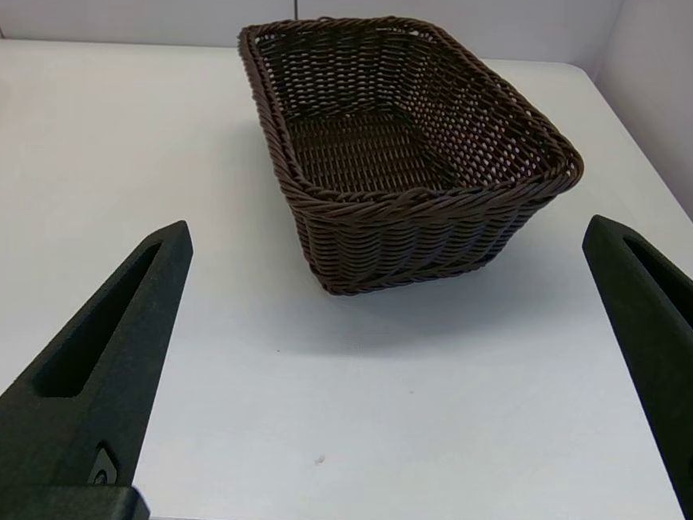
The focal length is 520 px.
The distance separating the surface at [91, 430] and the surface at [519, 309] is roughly 0.308 metres.
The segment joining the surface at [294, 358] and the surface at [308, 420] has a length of 0.042 metres.
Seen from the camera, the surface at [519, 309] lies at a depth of 0.341 metres.
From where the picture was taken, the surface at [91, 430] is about 0.072 metres away.
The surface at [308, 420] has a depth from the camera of 0.275 metres.
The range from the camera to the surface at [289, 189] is 0.277 metres.
